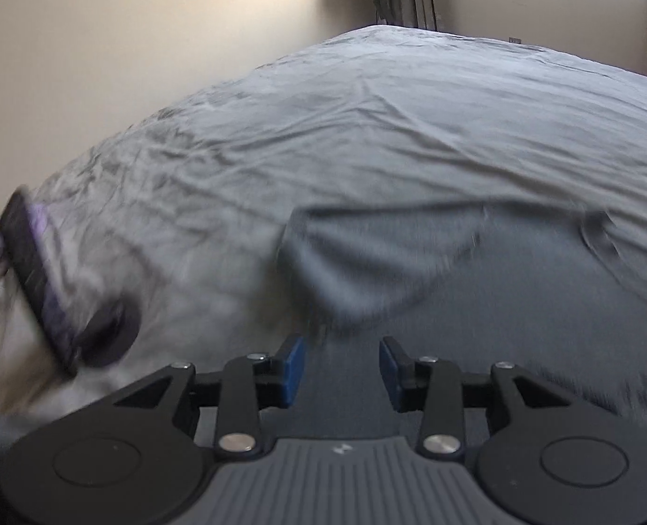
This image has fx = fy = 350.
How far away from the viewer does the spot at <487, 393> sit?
around 7.8cm
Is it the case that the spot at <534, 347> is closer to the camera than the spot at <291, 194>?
yep
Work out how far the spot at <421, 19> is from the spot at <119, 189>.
around 220.2cm
